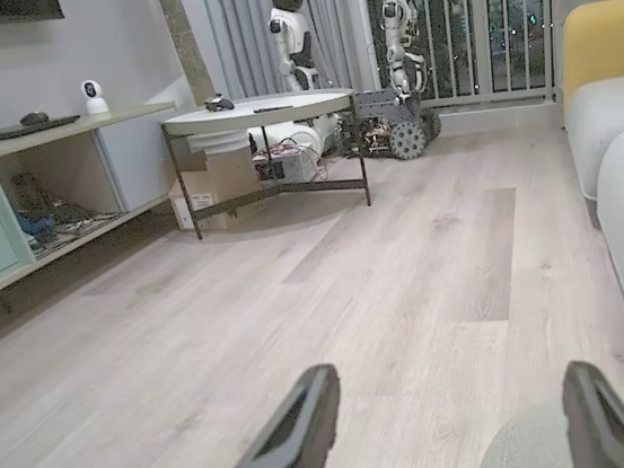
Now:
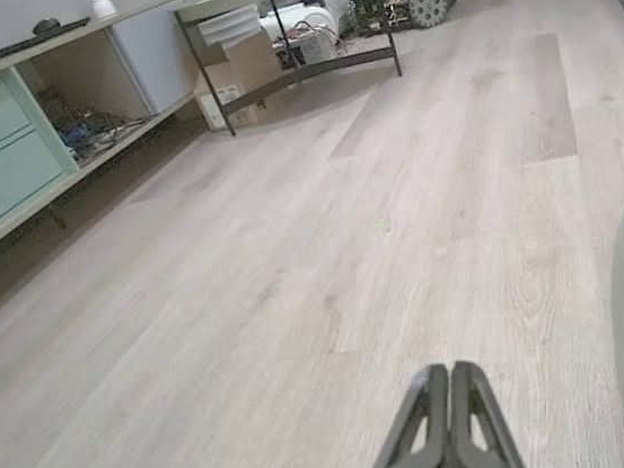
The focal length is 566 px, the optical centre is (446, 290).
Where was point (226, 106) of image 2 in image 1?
[197, 212]
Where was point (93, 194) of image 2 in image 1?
[47, 279]
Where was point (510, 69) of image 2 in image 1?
[468, 217]
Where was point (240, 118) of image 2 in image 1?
[210, 224]
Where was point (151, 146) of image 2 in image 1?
[118, 238]
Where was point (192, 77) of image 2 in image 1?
[169, 180]
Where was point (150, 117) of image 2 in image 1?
[120, 214]
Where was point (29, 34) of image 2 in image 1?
[16, 124]
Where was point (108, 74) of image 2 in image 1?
[86, 170]
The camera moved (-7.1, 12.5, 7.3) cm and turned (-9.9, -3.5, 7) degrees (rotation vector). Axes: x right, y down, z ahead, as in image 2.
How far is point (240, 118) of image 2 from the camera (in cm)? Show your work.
Match in image 1: (210, 224)
Lens distortion: small
Without the rotation = (210, 224) rotated by (9.9, 3.5, -7) degrees = (231, 153)
Disparity in y = 153 − 118 = 35 px
Pixels from centre = 153 − 290 = -137 px
Depth = (focal length × move down − pixels from centre × move ahead) ÷ disparity = (566 × 12.5 − (-137) × 7.3) ÷ 35 = (7075 − (-1000.1)) ÷ 35 = 8075.1 ÷ 35 = 230.7 cm
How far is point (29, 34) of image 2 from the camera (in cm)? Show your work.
Match in image 1: (16, 124)
Lens distortion: too large to triangulate
Depth by eye ≈ 196.8 cm
